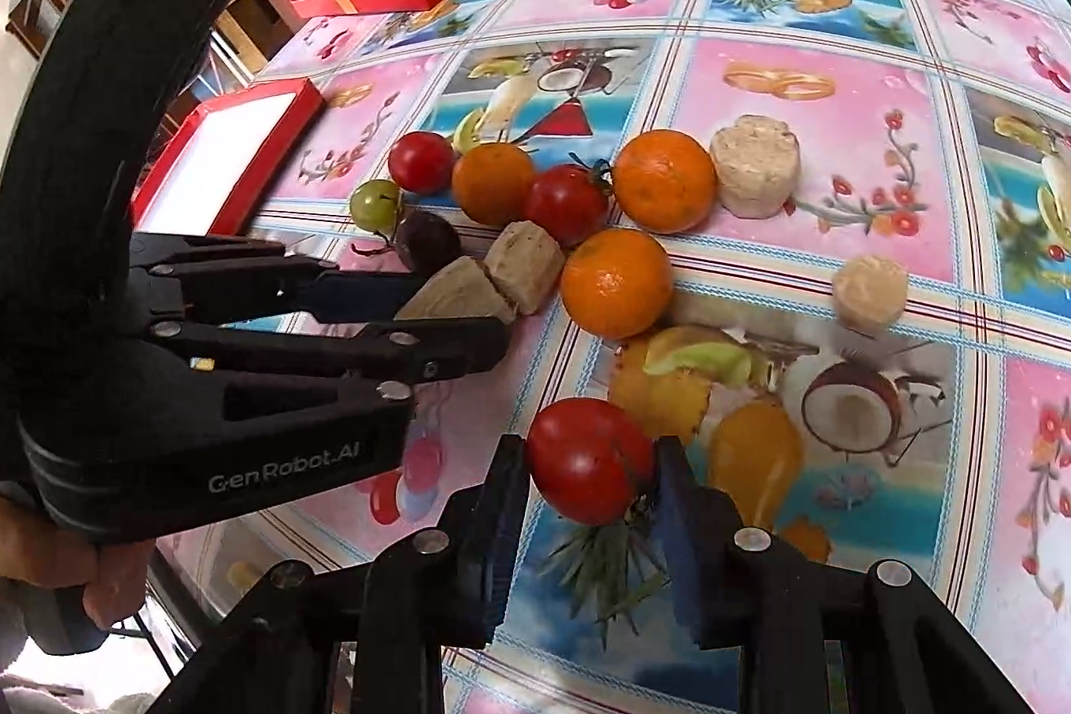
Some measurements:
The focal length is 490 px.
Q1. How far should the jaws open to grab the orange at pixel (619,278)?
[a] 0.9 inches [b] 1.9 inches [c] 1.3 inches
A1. [c] 1.3 inches

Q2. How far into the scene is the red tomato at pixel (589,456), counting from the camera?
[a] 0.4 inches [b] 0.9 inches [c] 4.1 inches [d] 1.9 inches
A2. [c] 4.1 inches

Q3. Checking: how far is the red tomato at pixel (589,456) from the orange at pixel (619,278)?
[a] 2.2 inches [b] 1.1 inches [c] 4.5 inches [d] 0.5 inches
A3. [a] 2.2 inches

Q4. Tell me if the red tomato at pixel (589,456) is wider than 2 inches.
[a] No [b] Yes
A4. [a] No

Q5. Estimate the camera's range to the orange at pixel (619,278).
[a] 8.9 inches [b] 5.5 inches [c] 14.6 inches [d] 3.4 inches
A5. [b] 5.5 inches

